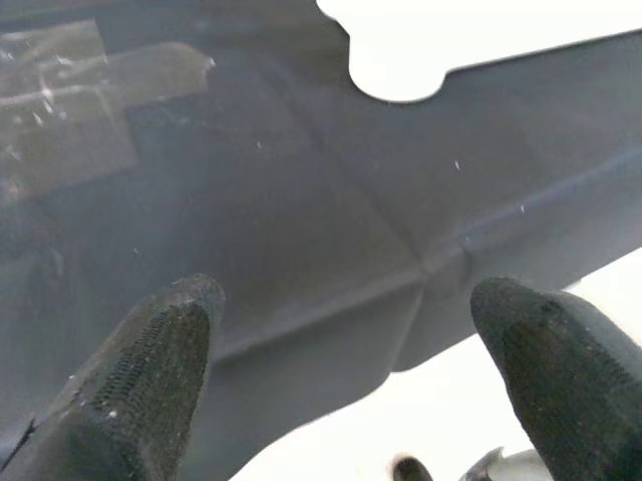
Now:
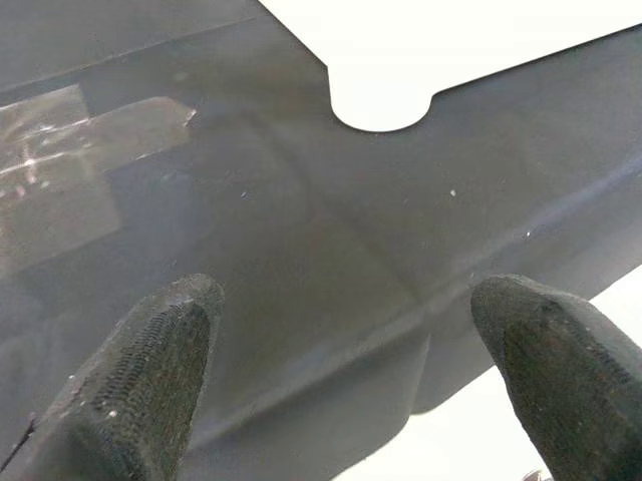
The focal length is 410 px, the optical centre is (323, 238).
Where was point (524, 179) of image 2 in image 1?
[523, 160]
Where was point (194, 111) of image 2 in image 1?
[212, 61]
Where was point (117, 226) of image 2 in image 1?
[134, 162]
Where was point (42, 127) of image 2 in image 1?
[58, 59]
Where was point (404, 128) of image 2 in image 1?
[417, 101]
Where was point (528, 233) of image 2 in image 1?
[523, 208]
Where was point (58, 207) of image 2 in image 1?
[75, 139]
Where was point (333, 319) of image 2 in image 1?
[337, 266]
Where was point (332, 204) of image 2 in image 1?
[343, 163]
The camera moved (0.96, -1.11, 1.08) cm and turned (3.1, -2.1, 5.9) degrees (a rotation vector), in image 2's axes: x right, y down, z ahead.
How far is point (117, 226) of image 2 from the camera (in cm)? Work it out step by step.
Same point in image 1: (134, 162)
Lens distortion: small
With the camera's turn undone = (134, 162) rotated by (-3.1, 2.1, -5.9) degrees = (148, 204)
Parallax in x = 148 − 117 = 31 px
Pixels from centre = 148 − 323 = -175 px
Depth = (focal length × move right − pixels from centre × move ahead) ÷ parallax = (410 × 0.96 − (-175) × 1.08) ÷ 31 = (393.6 − (-189)) ÷ 31 = 582.6 ÷ 31 = 18.8 cm
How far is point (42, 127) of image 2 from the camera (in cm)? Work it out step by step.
Same point in image 1: (58, 59)
Lens distortion: small
With the camera's turn undone = (58, 59) rotated by (-3.1, 2.1, -5.9) degrees = (69, 114)
Parallax in x = 69 − 42 = 27 px
Pixels from centre = 69 − 323 = -254 px
Depth = (focal length × move right − pixels from centre × move ahead) ÷ parallax = (410 × 0.96 − (-254) × 1.08) ÷ 27 = (393.6 − (-274.32)) ÷ 27 = 667.92 ÷ 27 = 24.7 cm
